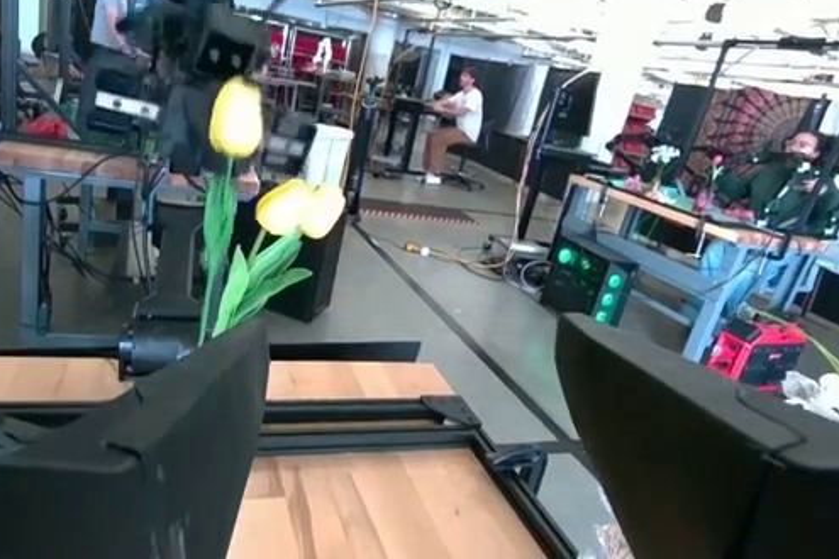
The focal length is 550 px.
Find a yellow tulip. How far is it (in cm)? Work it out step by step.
Location: (238, 104)
Edge pixels: (212, 116), (261, 116)
Apparent span = 261 - 212 = 49 px
Physical span ≈ 3.8 cm
Distance from the camera = focal length × physical span / apparent span = 550 × 3.8 / 49 = 42.7 cm
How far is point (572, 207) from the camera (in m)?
3.559
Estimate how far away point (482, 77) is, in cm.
484.9
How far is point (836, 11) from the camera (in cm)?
337.6
